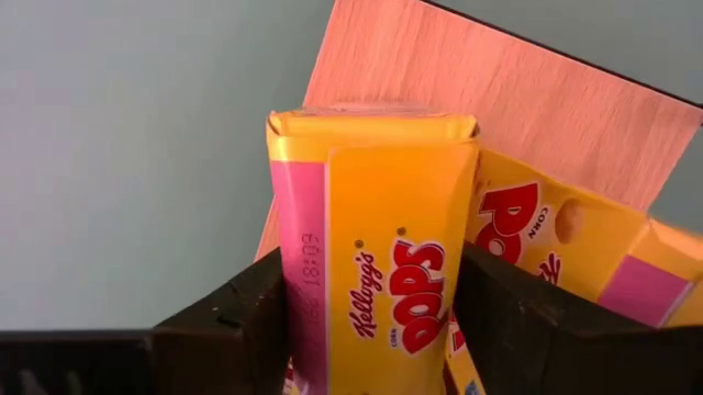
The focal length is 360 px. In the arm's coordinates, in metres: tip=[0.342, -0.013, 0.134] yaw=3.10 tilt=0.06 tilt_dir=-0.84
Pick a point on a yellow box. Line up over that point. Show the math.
Yellow box: at (378, 241)
Where the gripper would land: (386, 259)
Error right in the image ≈ -0.004 m
Error up in the image ≈ 0.021 m
Image right, in the arm's axes = (cos(yaw), sin(yaw)) = (cos(3.10), sin(3.10)) = (-0.999, 0.042)
Image up, in the arm's axes = (-sin(yaw), cos(yaw)) = (-0.042, -0.999)
Move = error right * image right + error up * image up = -0.004 * (-0.999, 0.042) + 0.021 * (-0.042, -0.999) = (0.003, -0.021) m
Target = tip + move = (0.342, -0.013) + (0.003, -0.021) = (0.345, -0.034) m
Length of the move = sqrt(0.003^2 + (-0.021)^2) = 0.021 m
Already lined up (within 0.02 m)? 0.021 >= 0.02, so no
